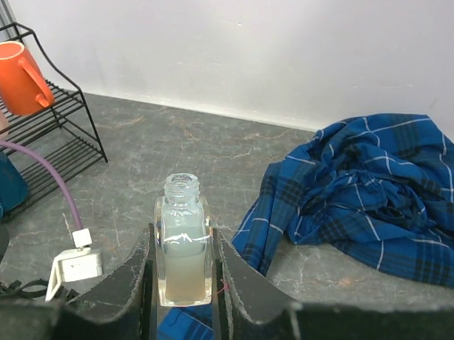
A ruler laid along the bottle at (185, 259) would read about 5.1 cm.
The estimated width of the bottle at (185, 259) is 1.9 cm.
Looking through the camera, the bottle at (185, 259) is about 12.1 cm away.
